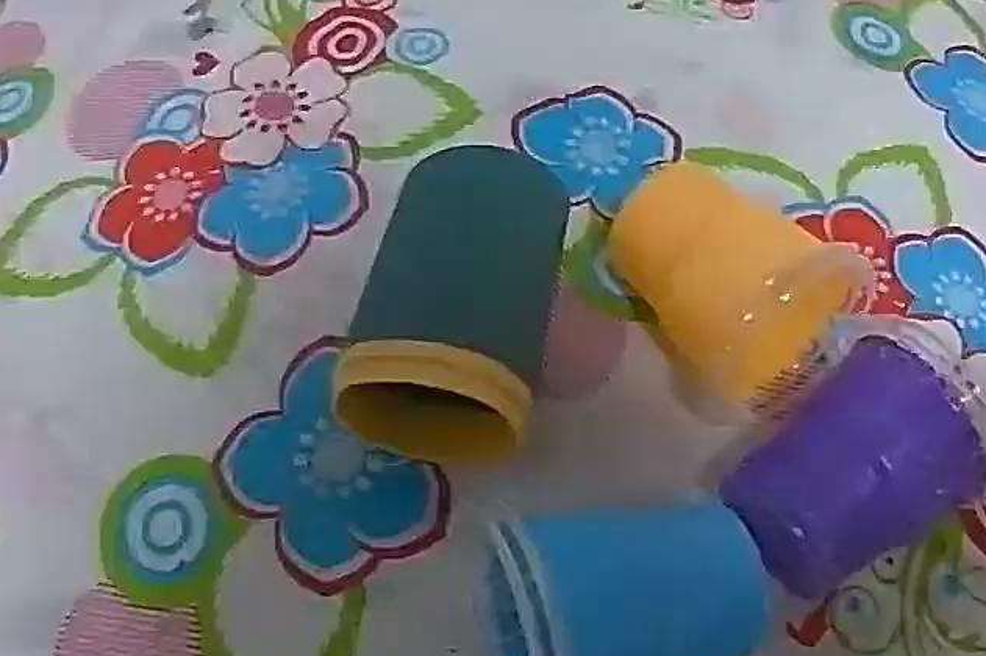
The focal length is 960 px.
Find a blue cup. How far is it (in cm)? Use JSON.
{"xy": [630, 602], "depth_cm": 25.8}
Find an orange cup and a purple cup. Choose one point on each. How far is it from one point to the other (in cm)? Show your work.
Orange cup: at (743, 299), depth ≈ 30.9 cm
Purple cup: at (882, 453), depth ≈ 29.2 cm
Gap in the image plane ≈ 6.5 cm
Depth gap = 30.9 − 29.2 = 1.7 cm
Total distance = √(gap in the image plane² + depth gap²) = √(6.5² + 1.7²) = 6.7 cm
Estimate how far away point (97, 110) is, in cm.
39.8
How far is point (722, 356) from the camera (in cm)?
31.4
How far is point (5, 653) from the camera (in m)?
0.282
